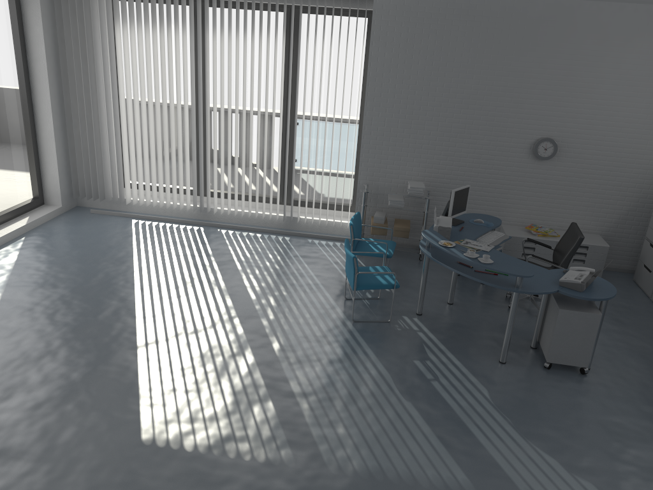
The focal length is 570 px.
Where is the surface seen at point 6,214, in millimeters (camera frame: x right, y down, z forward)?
(-4124, -398, 7278)

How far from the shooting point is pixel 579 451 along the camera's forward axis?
4087mm

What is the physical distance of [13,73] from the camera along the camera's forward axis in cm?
722

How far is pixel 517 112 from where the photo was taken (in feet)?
22.7

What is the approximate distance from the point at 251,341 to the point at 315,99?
12.8 ft

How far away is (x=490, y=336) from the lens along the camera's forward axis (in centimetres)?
557

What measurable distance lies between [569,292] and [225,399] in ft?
9.83

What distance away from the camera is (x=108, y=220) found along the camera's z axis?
794 centimetres

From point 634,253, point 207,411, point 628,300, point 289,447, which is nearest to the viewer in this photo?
point 289,447

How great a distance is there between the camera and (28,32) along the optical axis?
7240 millimetres

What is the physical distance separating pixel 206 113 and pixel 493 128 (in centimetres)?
372

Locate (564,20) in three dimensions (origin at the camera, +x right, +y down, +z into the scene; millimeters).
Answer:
(2733, -2580, 6490)

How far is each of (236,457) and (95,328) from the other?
7.18ft

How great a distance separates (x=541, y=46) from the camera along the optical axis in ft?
21.7

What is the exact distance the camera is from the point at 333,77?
7645 millimetres

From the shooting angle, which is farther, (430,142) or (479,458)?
(430,142)

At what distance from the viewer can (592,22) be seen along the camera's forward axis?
646 cm

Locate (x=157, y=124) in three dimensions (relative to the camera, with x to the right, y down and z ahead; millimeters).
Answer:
(-2296, -1639, 7670)

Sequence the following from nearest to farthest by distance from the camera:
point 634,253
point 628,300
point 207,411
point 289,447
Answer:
point 289,447
point 207,411
point 628,300
point 634,253

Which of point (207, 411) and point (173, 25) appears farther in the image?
point (173, 25)

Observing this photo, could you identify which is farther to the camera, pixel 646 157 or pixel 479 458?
pixel 646 157

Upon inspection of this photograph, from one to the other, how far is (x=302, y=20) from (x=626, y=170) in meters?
4.53

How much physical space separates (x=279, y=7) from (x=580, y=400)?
5.81 m
